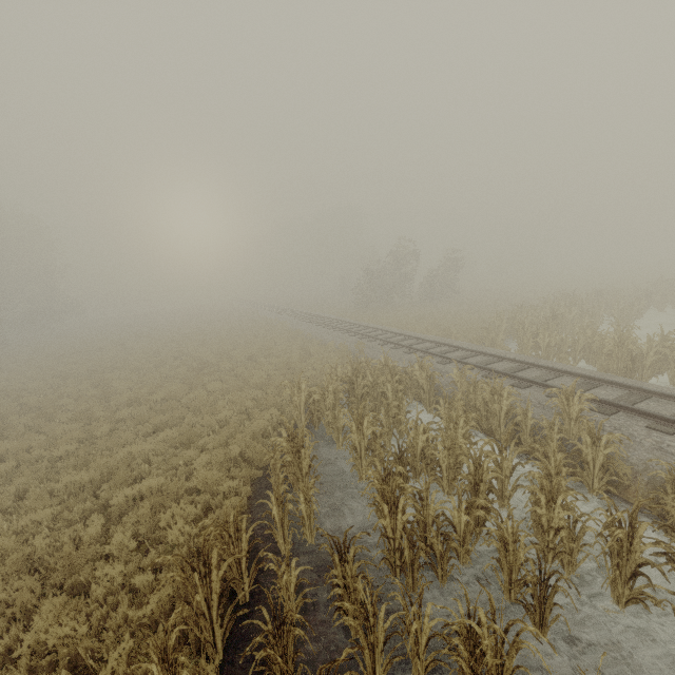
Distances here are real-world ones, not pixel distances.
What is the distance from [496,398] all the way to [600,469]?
2663mm

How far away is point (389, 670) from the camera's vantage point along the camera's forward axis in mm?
4383

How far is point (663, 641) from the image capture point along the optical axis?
4453 mm

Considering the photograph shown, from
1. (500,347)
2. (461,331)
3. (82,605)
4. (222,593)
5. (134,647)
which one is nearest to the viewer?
(222,593)

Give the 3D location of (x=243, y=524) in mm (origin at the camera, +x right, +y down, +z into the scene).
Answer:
(-1474, 2923, 5270)

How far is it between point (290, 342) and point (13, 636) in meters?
19.2

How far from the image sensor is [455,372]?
36.6 feet

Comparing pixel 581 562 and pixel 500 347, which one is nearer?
pixel 581 562

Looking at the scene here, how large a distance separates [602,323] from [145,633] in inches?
961

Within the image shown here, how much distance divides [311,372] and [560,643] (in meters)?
12.1

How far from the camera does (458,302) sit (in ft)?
110

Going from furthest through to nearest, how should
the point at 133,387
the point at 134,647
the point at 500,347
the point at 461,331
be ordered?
the point at 461,331 > the point at 133,387 > the point at 500,347 > the point at 134,647

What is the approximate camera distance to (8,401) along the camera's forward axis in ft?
53.8

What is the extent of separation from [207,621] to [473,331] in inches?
757

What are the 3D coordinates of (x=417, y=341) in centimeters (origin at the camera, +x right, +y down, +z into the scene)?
(437, 20, 1852)

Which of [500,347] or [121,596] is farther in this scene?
[500,347]

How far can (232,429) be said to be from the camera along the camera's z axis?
35.0 feet

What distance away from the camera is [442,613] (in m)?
5.04

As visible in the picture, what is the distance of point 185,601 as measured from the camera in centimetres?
441

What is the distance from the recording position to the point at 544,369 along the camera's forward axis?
39.9ft

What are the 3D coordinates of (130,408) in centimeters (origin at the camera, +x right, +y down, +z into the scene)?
(-849, 292, 1382)
